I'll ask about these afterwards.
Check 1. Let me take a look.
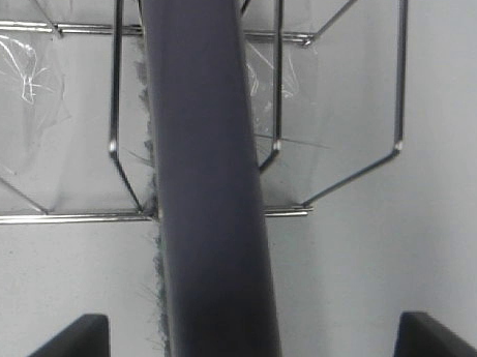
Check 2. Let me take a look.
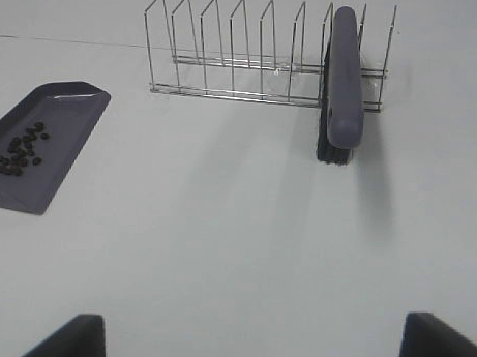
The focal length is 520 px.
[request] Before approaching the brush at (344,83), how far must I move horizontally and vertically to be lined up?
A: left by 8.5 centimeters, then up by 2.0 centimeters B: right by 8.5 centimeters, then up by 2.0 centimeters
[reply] B: right by 8.5 centimeters, then up by 2.0 centimeters
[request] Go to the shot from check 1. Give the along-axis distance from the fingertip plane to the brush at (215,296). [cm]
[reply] 2.0 centimeters
